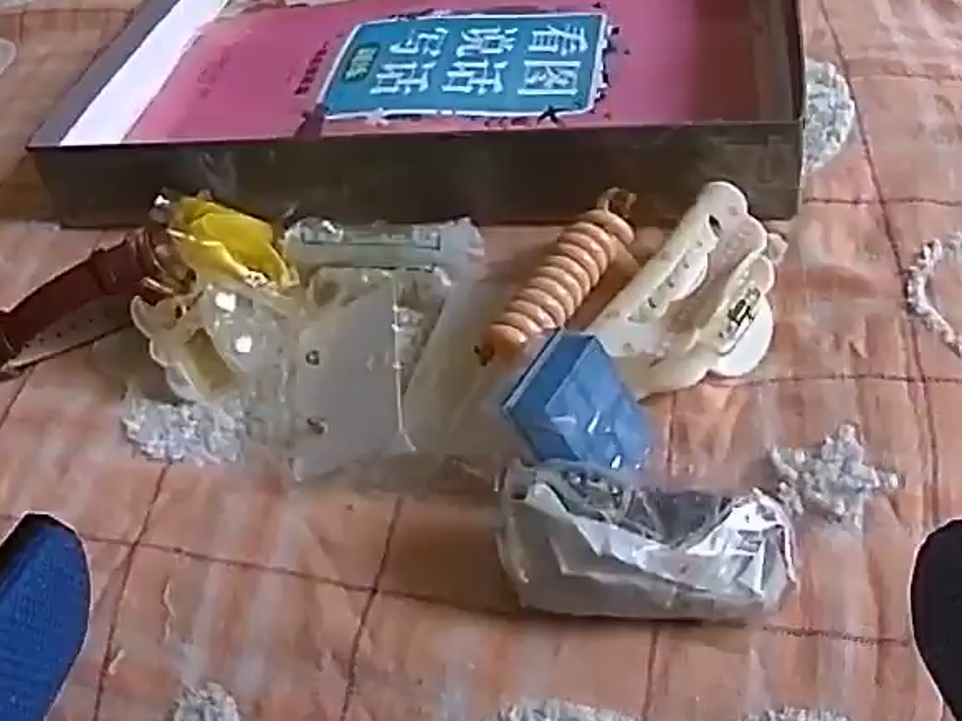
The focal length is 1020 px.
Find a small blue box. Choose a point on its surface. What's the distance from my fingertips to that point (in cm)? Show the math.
Where the fingertips would meet: at (510, 527), depth ≈ 12.9 cm
Small blue box: at (571, 404), depth ≈ 26.3 cm
Ahead = object depth - fingertip depth = 26.3 - 12.9 = 13.4 cm
Right of the fingertips ≈ 1.7 cm
Down from the fingertips ≈ 0.5 cm
Straight-line distance = sqrt(ahead^2 + right^2 + down^2) = sqrt(13.4^2 + 1.7^2 + 0.5^2) = 13.5 cm
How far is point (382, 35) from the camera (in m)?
0.473
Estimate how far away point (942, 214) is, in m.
0.327
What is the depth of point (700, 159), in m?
0.330
